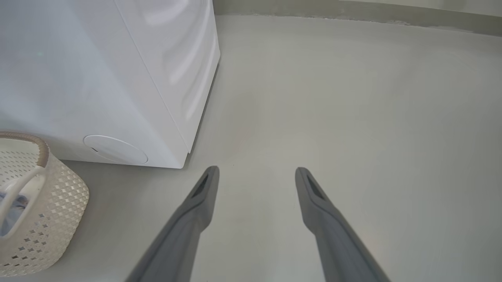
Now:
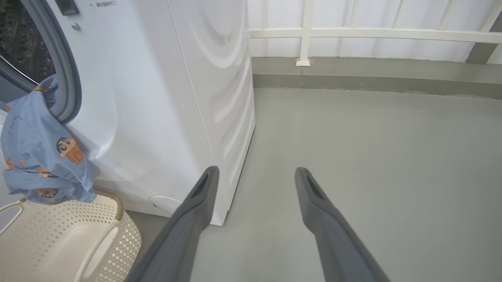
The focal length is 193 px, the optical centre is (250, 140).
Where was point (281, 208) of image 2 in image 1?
[249, 146]
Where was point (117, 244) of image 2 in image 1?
[49, 196]
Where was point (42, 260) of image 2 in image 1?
out of view
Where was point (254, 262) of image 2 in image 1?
[220, 202]
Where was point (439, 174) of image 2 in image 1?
[415, 105]
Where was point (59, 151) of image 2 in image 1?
out of view
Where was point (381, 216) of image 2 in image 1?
[355, 147]
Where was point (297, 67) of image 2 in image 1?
out of view
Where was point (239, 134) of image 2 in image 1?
[195, 61]
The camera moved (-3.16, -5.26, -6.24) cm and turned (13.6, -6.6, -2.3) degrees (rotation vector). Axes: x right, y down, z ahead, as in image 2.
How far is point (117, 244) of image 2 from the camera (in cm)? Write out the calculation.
Match in image 1: (49, 196)
Lens distortion: too large to triangulate
Estimated depth ≈ 34.0 cm
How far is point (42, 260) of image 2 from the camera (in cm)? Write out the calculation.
Match in image 1: out of view, so can't triangulate
Estimated depth ≈ 41.2 cm
